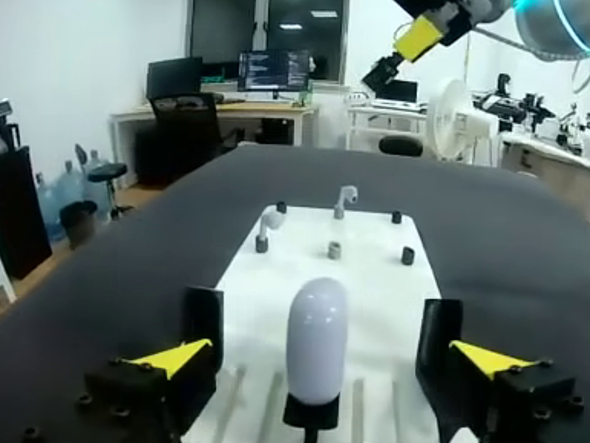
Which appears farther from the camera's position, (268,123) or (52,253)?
(268,123)

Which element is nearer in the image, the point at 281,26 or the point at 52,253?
the point at 52,253

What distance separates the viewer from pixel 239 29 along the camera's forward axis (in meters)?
2.740

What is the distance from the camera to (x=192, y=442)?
11.0 centimetres

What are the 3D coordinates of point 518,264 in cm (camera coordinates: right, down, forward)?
(21.1, 4.0, 25.1)

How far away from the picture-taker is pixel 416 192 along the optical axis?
434 millimetres

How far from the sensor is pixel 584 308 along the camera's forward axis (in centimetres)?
17.9

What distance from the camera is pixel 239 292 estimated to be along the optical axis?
0.215 metres

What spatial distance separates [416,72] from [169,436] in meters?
2.846

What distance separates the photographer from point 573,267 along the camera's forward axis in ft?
0.783

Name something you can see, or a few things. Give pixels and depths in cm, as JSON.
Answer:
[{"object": "small black stand", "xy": [310, 414], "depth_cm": 10.5}, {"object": "white board", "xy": [365, 285], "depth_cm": 22.1}, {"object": "earbud case", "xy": [317, 336], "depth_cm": 10.7}]

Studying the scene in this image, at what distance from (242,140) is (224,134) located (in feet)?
0.996

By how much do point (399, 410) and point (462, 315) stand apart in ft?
0.181

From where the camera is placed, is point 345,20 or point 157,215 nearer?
point 157,215

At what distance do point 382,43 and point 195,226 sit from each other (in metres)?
2.693

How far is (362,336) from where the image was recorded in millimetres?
174

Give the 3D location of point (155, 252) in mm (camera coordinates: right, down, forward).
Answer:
(-128, 27, 275)

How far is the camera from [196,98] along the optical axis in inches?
67.04
